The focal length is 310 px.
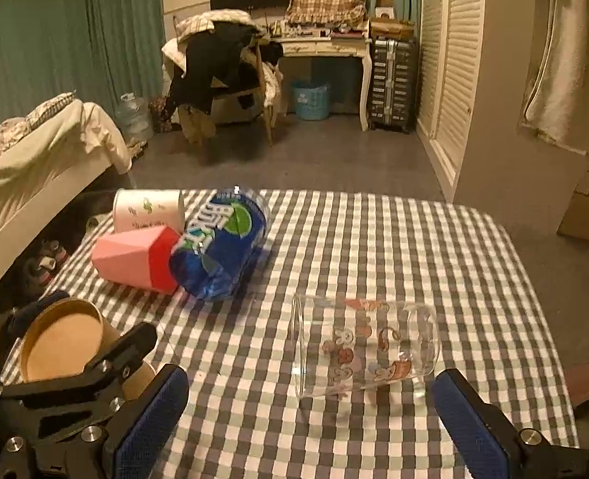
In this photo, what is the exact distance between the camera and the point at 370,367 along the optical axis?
177 mm

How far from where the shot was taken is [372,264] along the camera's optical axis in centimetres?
31.9

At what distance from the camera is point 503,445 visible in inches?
2.08

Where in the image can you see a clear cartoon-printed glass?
(363, 352)

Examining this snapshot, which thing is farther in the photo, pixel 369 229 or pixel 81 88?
pixel 81 88

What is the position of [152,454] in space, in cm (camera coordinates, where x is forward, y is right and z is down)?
(6.9, -4.3, 6.1)

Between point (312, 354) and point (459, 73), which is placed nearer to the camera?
point (312, 354)

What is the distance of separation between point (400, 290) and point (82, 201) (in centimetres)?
189.1

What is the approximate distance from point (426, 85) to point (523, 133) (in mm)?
1134

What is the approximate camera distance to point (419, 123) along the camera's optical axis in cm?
210.7

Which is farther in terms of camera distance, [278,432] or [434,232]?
[434,232]

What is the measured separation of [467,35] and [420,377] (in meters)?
1.54

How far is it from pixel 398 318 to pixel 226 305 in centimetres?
16.0

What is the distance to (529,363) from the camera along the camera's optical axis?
0.672 ft

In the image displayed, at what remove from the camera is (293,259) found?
33.1 cm

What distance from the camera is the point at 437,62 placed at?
1602 millimetres

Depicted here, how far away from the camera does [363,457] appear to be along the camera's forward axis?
0.17 meters

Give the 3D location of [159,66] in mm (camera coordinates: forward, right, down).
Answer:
(2662, -1380, -1805)
